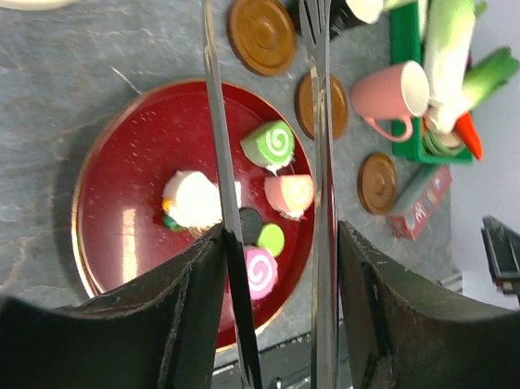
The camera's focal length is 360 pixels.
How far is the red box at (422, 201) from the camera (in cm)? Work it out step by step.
Physical size ≈ 7.4 cm
Edge pixels: (405, 189), (435, 210)
Apparent size = √((435 − 405)² + (210 − 189)²) = 37 px
Depth = focal length × physical size ÷ apparent size = 360 × 7.4 ÷ 37 = 72.0 cm
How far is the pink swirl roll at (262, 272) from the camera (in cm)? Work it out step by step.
Physical size ≈ 5.7 cm
Edge pixels: (259, 249), (265, 295)
Apparent size = √((265 − 259)² + (295 − 249)²) = 46 px
Depth = focal length × physical size ÷ apparent size = 360 × 5.7 ÷ 46 = 44.6 cm
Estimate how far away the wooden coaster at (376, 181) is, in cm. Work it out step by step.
Physical size ≈ 10.7 cm
Edge pixels: (377, 153), (377, 214)
Apparent size = 214 − 153 = 61 px
Depth = focal length × physical size ÷ apparent size = 360 × 10.7 ÷ 61 = 63.1 cm
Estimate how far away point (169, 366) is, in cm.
6.9
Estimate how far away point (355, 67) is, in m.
0.617
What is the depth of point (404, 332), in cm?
6.0
